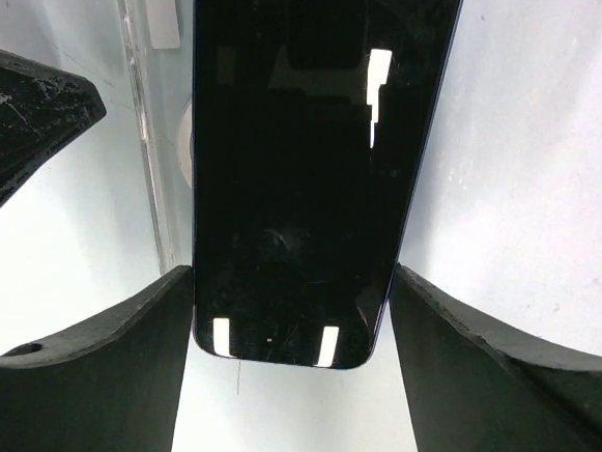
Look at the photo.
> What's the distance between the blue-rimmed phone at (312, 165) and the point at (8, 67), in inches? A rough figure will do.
3in
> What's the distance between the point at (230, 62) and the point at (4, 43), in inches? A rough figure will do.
4in
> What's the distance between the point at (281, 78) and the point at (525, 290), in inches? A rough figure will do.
5in
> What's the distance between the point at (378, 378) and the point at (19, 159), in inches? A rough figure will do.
7in
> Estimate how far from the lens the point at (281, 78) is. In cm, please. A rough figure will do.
12cm
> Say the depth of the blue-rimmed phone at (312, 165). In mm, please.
133mm
